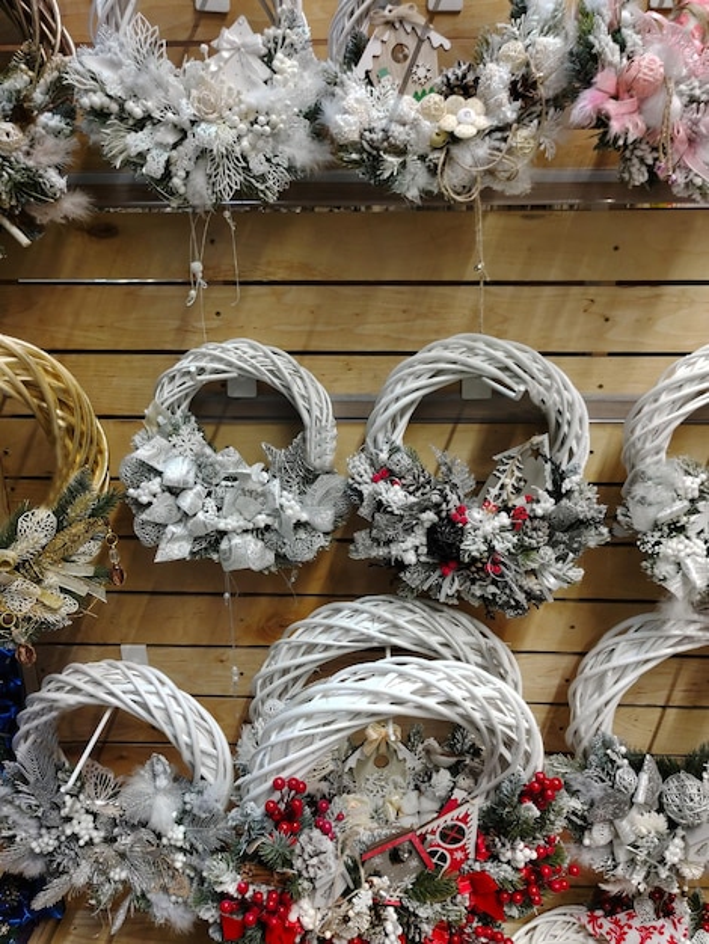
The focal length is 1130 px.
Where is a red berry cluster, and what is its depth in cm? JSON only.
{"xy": [540, 879], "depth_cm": 131.4}
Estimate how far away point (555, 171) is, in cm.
133.3
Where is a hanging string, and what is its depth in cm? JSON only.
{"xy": [480, 260], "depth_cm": 133.7}
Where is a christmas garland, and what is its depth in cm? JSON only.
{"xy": [466, 516], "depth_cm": 126.8}
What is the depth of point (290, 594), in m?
1.453
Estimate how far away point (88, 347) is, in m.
1.416
